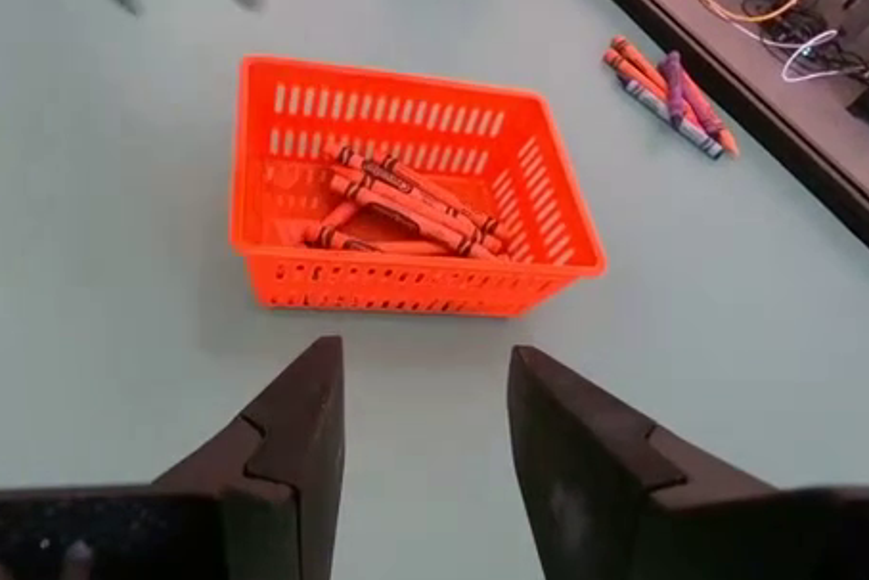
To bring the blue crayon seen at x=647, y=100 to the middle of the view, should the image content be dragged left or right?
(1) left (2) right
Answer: 1
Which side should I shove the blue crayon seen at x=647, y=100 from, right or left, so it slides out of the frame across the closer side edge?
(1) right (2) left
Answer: 2
